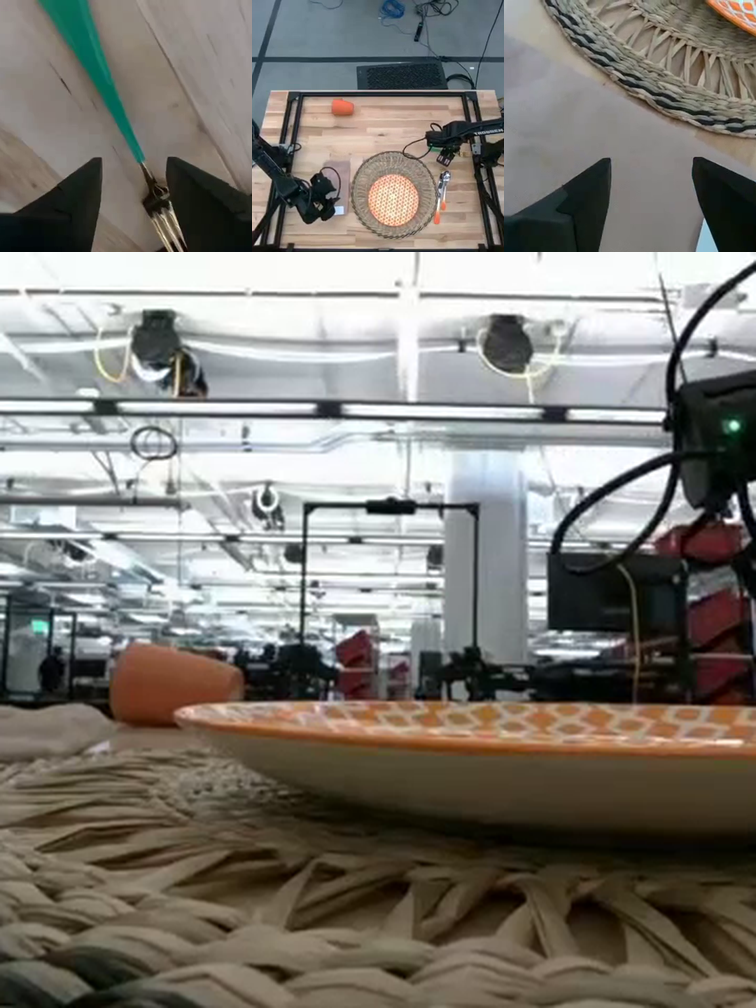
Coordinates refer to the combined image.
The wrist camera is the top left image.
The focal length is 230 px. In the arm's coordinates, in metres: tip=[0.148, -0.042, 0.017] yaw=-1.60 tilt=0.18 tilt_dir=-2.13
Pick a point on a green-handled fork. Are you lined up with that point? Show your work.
Green-handled fork: at (96, 77)
Spot straight below the gripper: (121, 134)
Gap right in the picture ~ -0.014 m
Gap up in the picture ~ 0.037 m
Picture right, in the arm's axes = (cos(yaw), sin(yaw)) = (cos(-1.60), sin(-1.60)) = (-0.029, -1.000)
Picture up, in the arm's axes = (-sin(yaw), cos(yaw)) = (1.000, -0.029)
Move = gap right * picture right + gap up * picture up = -0.014 * (-0.029, -1.000) + 0.037 * (1.000, -0.029) = (0.037, 0.013) m
Target = tip + move = (0.148, -0.042) + (0.037, 0.013) = (0.185, -0.029) m
Length of the move = sqrt(0.037**2 + 0.013**2) = 0.039 m
Lined up (within 0.02 m)? 0.039 >= 0.02, so no
